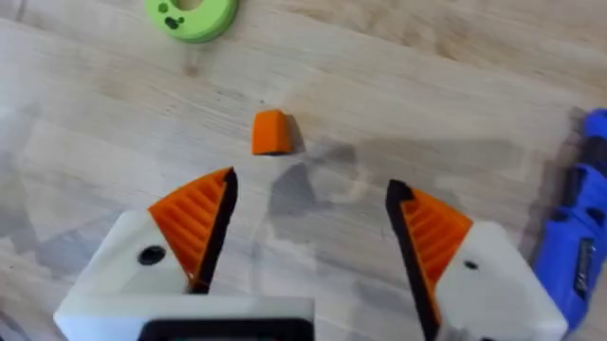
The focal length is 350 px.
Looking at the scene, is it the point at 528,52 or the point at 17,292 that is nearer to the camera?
the point at 528,52

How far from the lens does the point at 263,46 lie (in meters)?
0.347

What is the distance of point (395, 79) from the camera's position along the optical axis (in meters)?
0.337

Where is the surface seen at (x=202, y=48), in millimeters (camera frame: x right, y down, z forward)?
(-107, -119, 353)

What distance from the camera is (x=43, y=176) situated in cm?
37.0

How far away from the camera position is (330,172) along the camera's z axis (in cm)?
34.3

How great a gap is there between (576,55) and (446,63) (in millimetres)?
118

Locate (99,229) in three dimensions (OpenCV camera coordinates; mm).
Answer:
(-220, 68, 365)

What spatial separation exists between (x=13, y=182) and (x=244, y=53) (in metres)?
0.286

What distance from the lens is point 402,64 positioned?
336 mm

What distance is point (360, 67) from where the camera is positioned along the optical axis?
339 mm

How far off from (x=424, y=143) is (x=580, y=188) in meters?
0.132

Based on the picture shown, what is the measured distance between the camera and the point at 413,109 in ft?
1.100

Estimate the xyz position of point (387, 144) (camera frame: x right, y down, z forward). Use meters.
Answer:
(0.077, -0.020, 0.338)

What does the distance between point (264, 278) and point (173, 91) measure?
0.698 feet

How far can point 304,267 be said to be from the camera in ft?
1.135

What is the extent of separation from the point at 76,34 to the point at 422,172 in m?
0.384

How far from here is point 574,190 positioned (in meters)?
0.298

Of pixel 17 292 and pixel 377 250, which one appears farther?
pixel 17 292

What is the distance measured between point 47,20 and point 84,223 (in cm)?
21.9

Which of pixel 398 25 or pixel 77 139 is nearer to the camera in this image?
pixel 398 25
